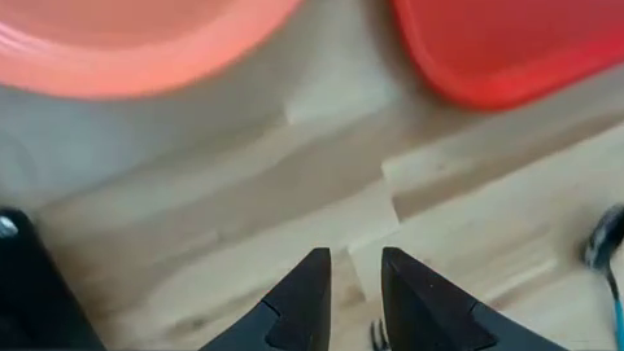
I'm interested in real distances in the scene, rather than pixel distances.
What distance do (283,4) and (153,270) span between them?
17.0 cm

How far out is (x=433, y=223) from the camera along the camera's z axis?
0.956 ft

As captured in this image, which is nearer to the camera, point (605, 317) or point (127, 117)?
point (127, 117)

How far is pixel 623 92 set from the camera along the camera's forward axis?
0.310 meters

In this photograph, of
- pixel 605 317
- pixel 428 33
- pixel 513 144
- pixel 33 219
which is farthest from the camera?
pixel 605 317

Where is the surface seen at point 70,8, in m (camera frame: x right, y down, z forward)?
(-0.124, -0.086, 0.222)

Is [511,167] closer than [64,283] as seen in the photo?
No

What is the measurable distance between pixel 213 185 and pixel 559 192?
253 mm

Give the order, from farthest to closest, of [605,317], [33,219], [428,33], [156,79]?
1. [605,317]
2. [428,33]
3. [33,219]
4. [156,79]

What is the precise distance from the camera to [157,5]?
231mm

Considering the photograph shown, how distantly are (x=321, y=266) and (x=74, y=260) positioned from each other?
0.679 ft

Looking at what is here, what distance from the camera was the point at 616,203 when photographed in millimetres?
325

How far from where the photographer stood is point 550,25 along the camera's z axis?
28.5 cm

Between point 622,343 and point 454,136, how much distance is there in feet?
0.831

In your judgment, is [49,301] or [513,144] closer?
[49,301]

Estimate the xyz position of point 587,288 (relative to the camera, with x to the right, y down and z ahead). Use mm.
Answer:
(226, 93, 333)

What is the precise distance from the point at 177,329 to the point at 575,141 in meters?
0.310

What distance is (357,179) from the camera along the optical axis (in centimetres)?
27.4

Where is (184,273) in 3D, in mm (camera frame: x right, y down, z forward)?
(-78, 61, 259)

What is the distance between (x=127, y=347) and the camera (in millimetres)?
258

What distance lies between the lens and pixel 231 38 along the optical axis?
22.0 cm

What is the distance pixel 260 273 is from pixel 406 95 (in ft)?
0.489

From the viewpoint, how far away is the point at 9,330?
20.4 cm
